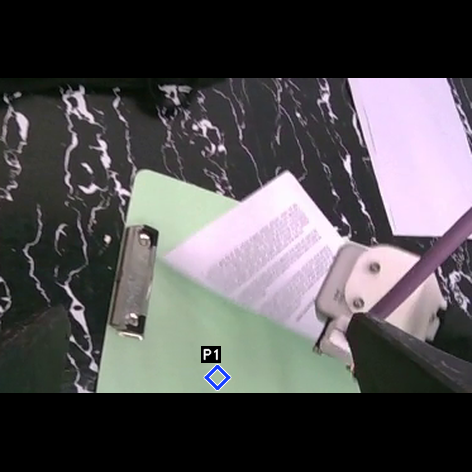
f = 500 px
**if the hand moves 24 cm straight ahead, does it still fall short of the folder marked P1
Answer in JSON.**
{"answer": false}

